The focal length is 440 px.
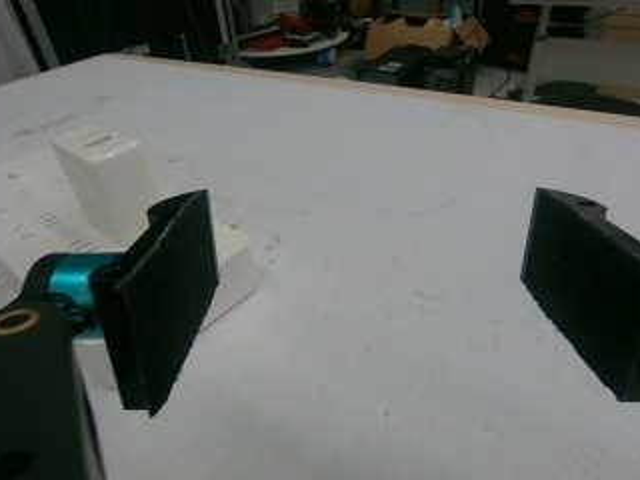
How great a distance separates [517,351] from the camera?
19.1cm

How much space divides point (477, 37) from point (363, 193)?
2539mm

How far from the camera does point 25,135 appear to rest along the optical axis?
16.92 inches

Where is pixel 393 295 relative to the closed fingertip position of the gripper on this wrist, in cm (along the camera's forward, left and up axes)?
(11.1, -2.5, -2.2)

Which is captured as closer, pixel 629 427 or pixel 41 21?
pixel 629 427

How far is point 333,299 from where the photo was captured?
0.734 feet

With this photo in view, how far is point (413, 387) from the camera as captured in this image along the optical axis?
0.180 m

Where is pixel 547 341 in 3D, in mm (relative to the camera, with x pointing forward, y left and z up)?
(193, -103, -46)

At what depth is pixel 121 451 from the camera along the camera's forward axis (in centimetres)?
16.9

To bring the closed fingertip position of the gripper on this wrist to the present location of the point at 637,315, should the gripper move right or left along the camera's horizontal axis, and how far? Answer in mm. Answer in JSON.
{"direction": "right", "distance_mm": 40}

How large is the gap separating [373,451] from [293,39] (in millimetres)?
3076

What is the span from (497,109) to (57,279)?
411mm

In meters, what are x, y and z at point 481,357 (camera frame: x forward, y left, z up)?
(0.190, -0.071, -0.052)

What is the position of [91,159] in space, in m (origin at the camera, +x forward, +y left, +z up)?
(0.194, 0.100, 0.036)

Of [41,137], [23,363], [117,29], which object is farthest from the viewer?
[117,29]

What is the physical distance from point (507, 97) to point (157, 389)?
2.433 m

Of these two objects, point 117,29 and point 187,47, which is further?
point 187,47

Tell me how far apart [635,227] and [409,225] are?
5.30 inches

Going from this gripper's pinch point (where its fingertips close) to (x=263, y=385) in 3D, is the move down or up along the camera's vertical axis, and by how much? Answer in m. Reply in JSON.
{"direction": "down", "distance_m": 0.056}

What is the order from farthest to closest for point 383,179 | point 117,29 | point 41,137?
1. point 117,29
2. point 41,137
3. point 383,179

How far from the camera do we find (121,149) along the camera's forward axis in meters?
0.201

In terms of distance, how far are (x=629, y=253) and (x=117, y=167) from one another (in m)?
0.197

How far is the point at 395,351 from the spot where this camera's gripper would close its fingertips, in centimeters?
9.7

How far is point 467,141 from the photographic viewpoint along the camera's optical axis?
35.7cm

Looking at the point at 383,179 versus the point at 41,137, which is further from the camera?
the point at 41,137

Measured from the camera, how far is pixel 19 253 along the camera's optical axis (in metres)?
0.224

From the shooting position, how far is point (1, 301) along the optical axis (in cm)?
24.0
